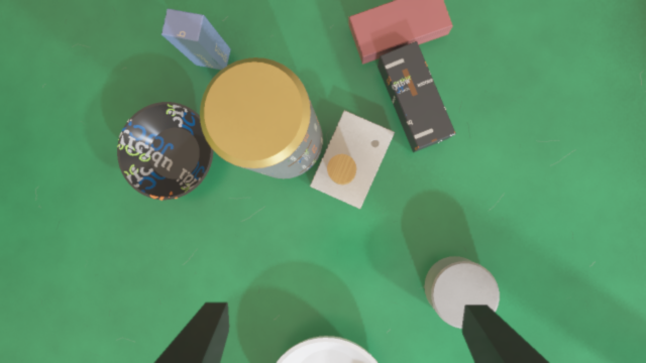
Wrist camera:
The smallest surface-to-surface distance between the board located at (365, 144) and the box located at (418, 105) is 0.4 inches.
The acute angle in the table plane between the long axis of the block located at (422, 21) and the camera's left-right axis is 19 degrees.
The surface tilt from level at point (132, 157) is 50 degrees.
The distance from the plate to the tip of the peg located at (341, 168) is 1.1 inches.
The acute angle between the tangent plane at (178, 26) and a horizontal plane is 0 degrees.
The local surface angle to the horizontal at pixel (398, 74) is 0 degrees.
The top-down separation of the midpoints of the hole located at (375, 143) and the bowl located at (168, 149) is 6.7 inches.
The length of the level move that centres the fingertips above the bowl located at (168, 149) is 6.7 inches.
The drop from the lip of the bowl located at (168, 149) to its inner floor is 0.7 inches.
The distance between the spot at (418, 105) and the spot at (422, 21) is 2.8 inches.
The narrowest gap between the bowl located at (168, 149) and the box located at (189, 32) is 1.6 inches.
